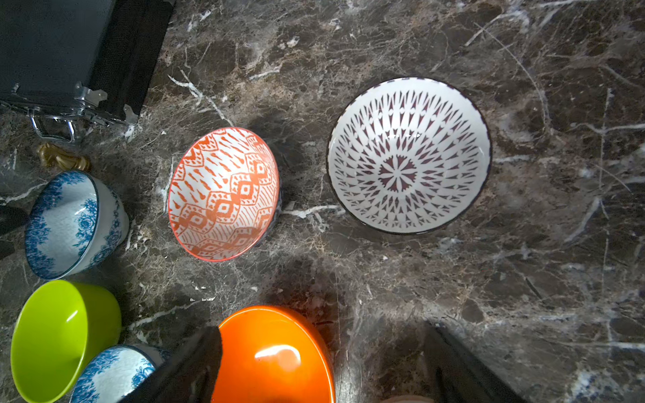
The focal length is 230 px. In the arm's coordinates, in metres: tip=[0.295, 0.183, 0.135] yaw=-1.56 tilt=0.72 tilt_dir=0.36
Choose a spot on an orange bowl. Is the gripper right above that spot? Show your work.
Orange bowl: pixel (274, 368)
Spot straight below the gripper: (359, 292)
Error right in the image ≈ -0.078 m
Error up in the image ≈ -0.065 m
Image right, in the arm's axes = (cos(yaw), sin(yaw)) = (cos(-1.56), sin(-1.56)) = (0.011, -1.000)
Image up, in the arm's axes = (-sin(yaw), cos(yaw)) = (1.000, 0.011)
Move = error right × image right + error up × image up = -0.078 × (0.011, -1.000) + (-0.065) × (1.000, 0.011) = (-0.066, 0.077) m
Target = tip + move = (0.295, 0.183) + (-0.066, 0.077) = (0.229, 0.260) m
Length of the move = √((-0.066)² + 0.077²) = 0.101 m
Lined up (within 0.02 m)? 0.101 ≥ 0.02, so no
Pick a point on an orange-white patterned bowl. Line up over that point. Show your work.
Orange-white patterned bowl: pixel (225, 185)
Spot straight below the gripper: (359, 292)
Error right in the image ≈ -0.143 m
Error up in the image ≈ 0.103 m
Image right, in the arm's axes = (cos(yaw), sin(yaw)) = (cos(-1.56), sin(-1.56)) = (0.011, -1.000)
Image up, in the arm's axes = (-sin(yaw), cos(yaw)) = (1.000, 0.011)
Move = error right × image right + error up × image up = -0.143 × (0.011, -1.000) + 0.103 × (1.000, 0.011) = (0.101, 0.144) m
Target = tip + move = (0.295, 0.183) + (0.101, 0.144) = (0.396, 0.327) m
Length of the move = √(0.101² + 0.144²) = 0.176 m
Lined up to begin with (within 0.02 m)? 0.176 ≥ 0.02, so no
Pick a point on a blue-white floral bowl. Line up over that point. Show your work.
Blue-white floral bowl: pixel (79, 223)
Spot straight below the gripper: (359, 292)
Error right in the image ≈ -0.360 m
Error up in the image ≈ 0.068 m
Image right, in the arm's axes = (cos(yaw), sin(yaw)) = (cos(-1.56), sin(-1.56)) = (0.011, -1.000)
Image up, in the arm's axes = (-sin(yaw), cos(yaw)) = (1.000, 0.011)
Move = error right × image right + error up × image up = -0.360 × (0.011, -1.000) + 0.068 × (1.000, 0.011) = (0.064, 0.361) m
Target = tip + move = (0.295, 0.183) + (0.064, 0.361) = (0.359, 0.544) m
Length of the move = √(0.064² + 0.361²) = 0.367 m
Lined up to begin with (within 0.02 m)? 0.367 ≥ 0.02, so no
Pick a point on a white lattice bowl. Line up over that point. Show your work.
White lattice bowl: pixel (408, 157)
Spot straight below the gripper: (359, 292)
Error right in the image ≈ 0.050 m
Error up in the image ≈ 0.116 m
Image right, in the arm's axes = (cos(yaw), sin(yaw)) = (cos(-1.56), sin(-1.56)) = (0.011, -1.000)
Image up, in the arm's axes = (-sin(yaw), cos(yaw)) = (1.000, 0.011)
Move = error right × image right + error up × image up = 0.050 × (0.011, -1.000) + 0.116 × (1.000, 0.011) = (0.117, -0.049) m
Target = tip + move = (0.295, 0.183) + (0.117, -0.049) = (0.412, 0.134) m
Length of the move = √(0.117² + (-0.049)²) = 0.127 m
Lined up to begin with (within 0.02 m)? 0.127 ≥ 0.02, so no
